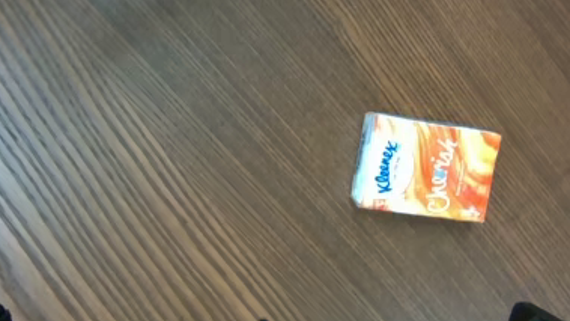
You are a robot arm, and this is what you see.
| grip width for the orange pack near [426, 162] | 5 centimetres |
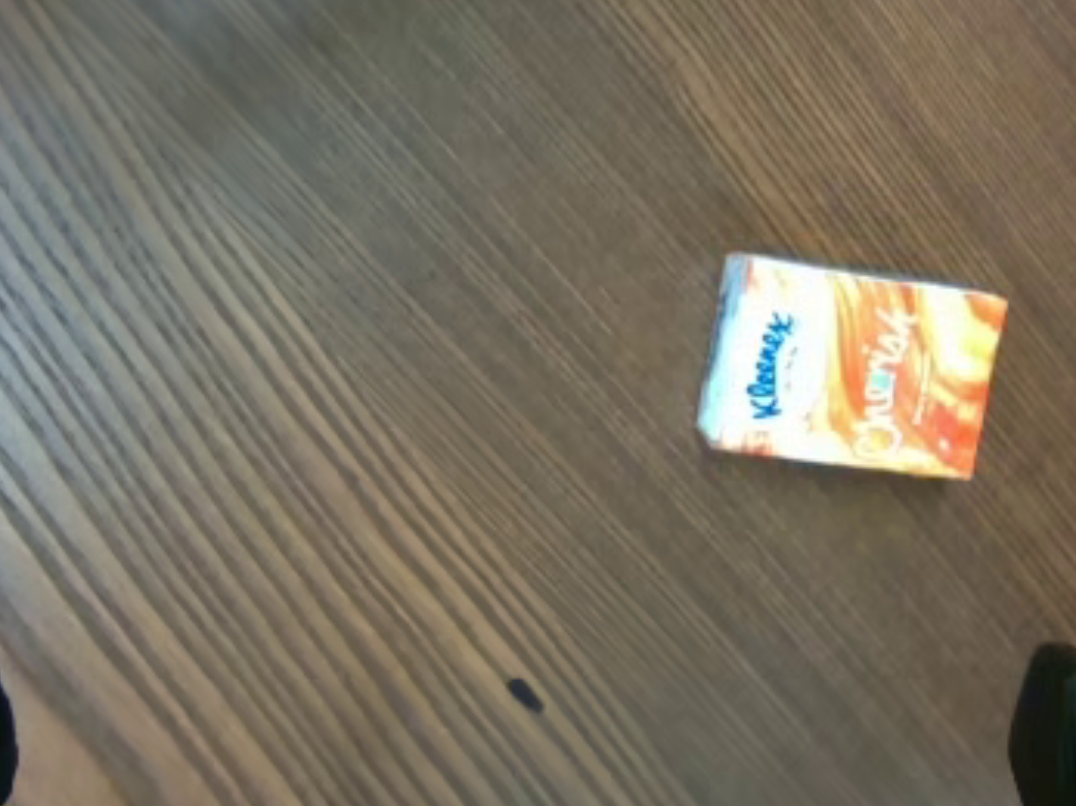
| grip width for the orange tissue pack near [854, 354] | 5 centimetres |
